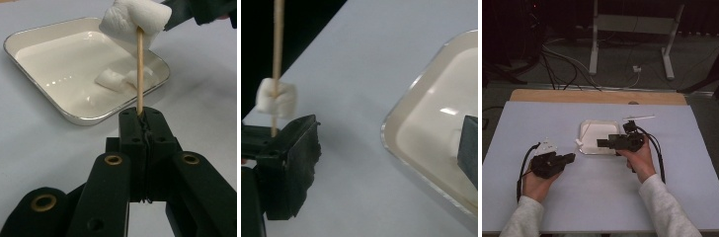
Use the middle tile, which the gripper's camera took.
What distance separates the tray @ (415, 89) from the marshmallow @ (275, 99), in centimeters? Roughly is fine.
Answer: 14 cm
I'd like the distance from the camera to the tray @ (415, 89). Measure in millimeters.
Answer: 218 mm
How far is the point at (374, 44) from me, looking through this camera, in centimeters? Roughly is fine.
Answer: 33 cm
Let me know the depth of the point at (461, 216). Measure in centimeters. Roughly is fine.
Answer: 15 cm
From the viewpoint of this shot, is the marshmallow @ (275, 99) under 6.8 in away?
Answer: Yes
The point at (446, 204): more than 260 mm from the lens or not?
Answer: No
